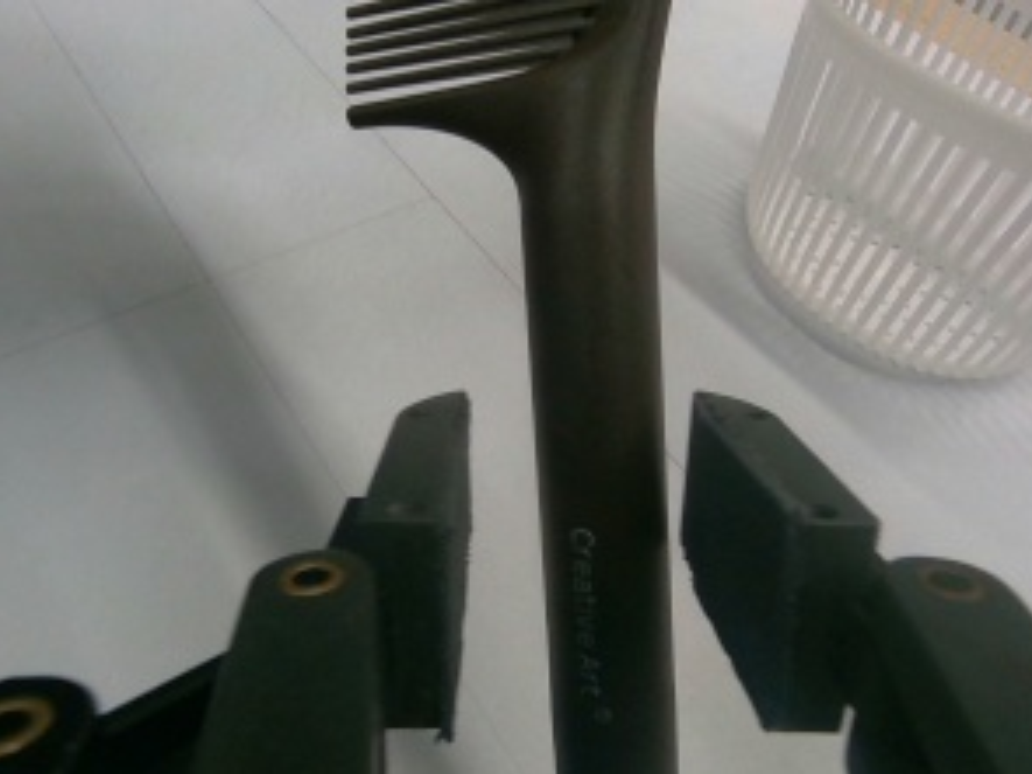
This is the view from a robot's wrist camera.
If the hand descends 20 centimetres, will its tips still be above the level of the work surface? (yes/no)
no
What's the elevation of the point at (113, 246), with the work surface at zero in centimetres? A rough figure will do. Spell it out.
zero centimetres
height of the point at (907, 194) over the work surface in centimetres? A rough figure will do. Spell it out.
six centimetres
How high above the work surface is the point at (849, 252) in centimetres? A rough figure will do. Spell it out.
four centimetres
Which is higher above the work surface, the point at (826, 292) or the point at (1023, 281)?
the point at (1023, 281)
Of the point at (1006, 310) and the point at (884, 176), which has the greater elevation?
the point at (884, 176)
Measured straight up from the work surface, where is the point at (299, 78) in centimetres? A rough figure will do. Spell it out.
zero centimetres
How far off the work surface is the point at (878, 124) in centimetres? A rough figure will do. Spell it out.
eight centimetres
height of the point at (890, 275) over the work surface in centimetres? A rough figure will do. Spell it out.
four centimetres
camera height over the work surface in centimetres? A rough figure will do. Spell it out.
twenty centimetres
